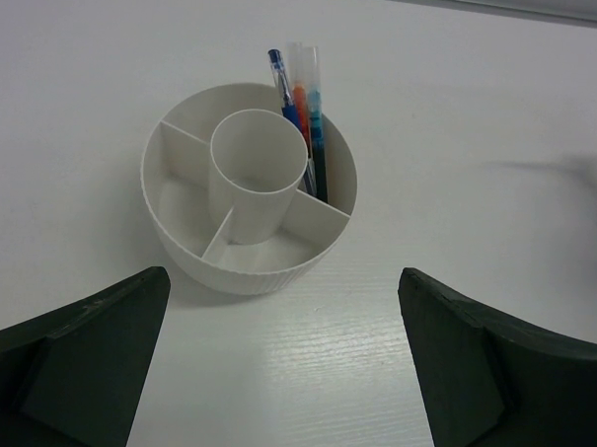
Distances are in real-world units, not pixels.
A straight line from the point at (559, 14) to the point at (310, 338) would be 65 cm long.
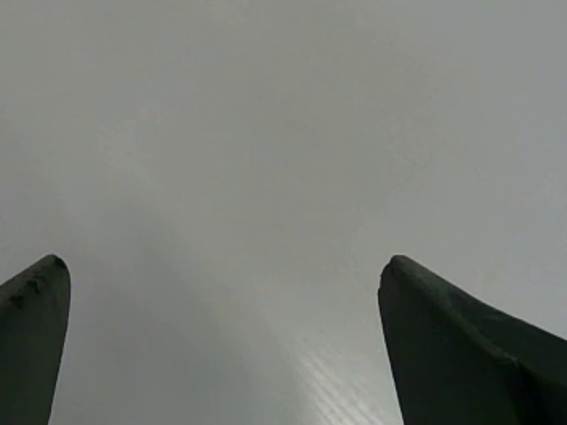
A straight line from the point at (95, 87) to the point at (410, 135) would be 20 cm long.
